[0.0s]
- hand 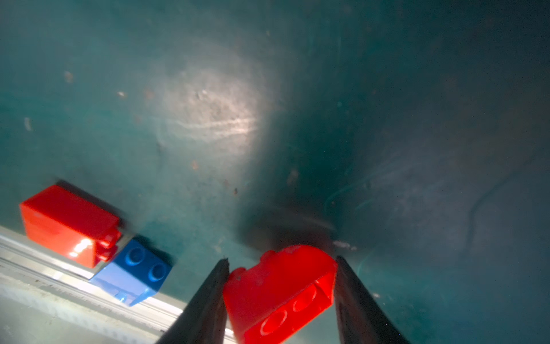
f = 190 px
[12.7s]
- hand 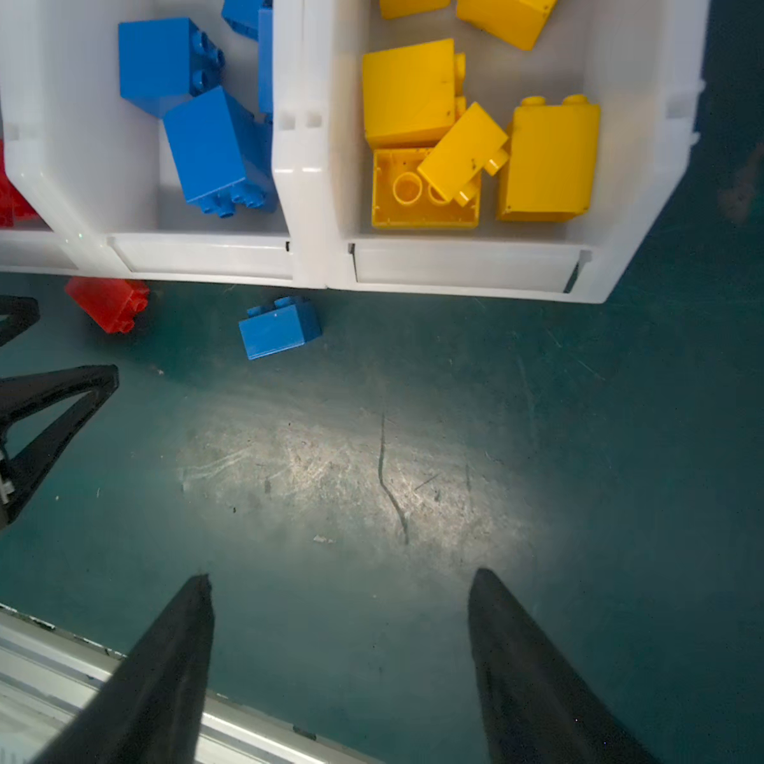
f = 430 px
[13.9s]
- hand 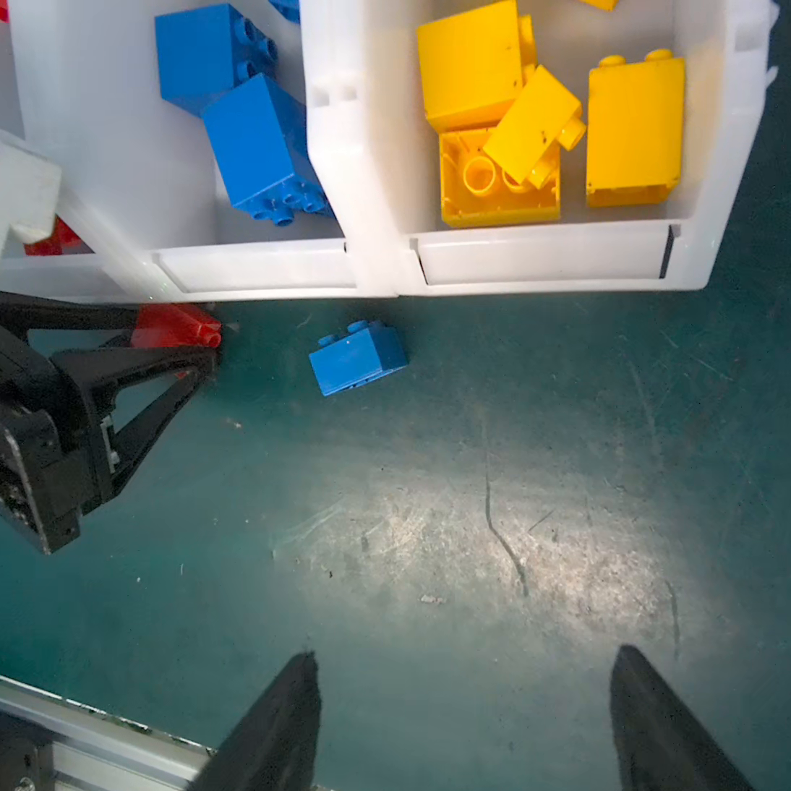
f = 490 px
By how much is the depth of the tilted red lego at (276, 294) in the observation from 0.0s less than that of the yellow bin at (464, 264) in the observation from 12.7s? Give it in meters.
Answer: 0.102
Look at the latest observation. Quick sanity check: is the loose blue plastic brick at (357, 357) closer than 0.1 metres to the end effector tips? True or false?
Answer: False.
